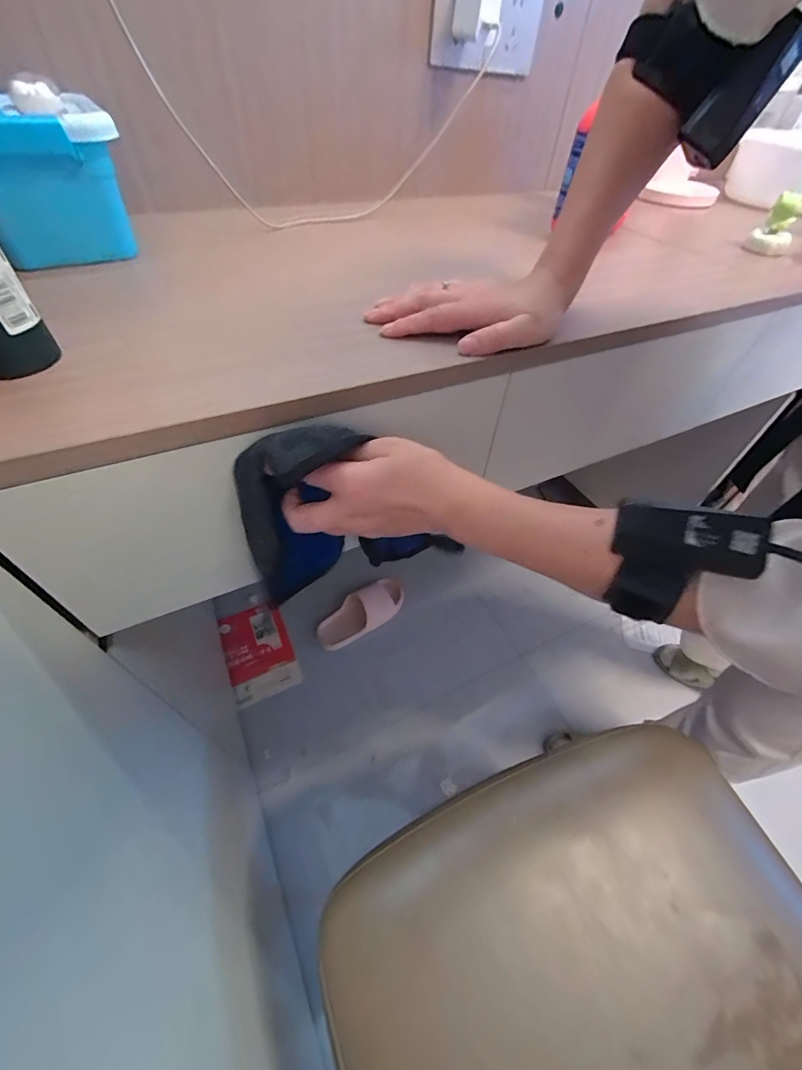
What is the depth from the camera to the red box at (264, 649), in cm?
98.2
